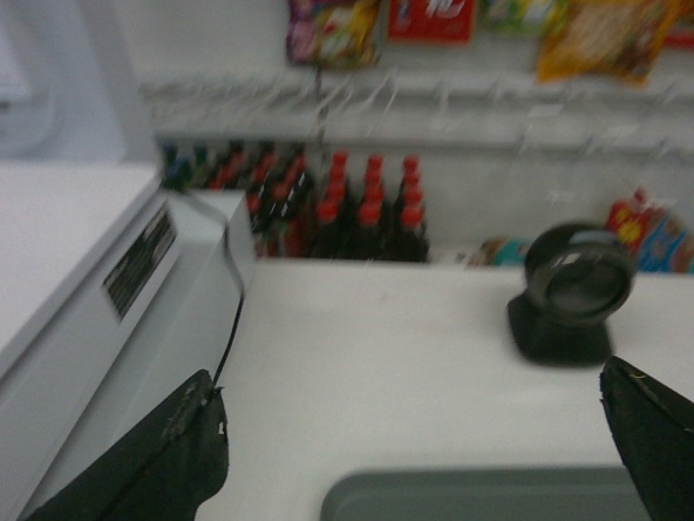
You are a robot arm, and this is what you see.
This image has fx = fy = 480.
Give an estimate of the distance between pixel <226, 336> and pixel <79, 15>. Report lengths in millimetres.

304 mm

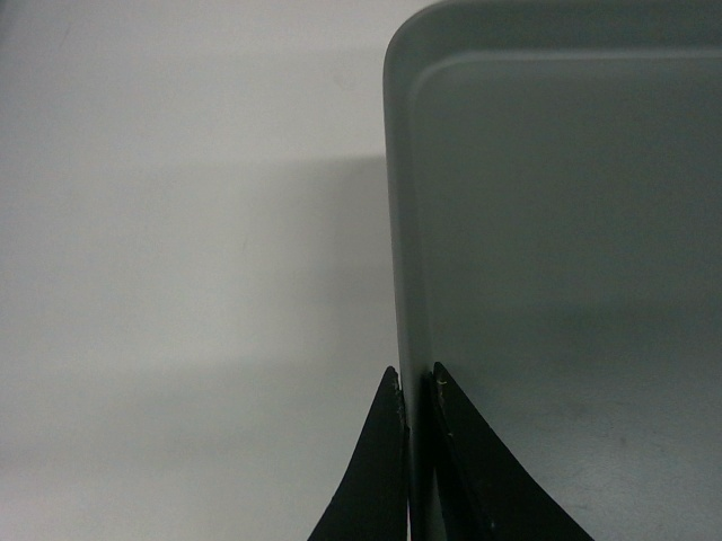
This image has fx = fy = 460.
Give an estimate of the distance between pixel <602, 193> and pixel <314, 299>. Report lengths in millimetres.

118 mm

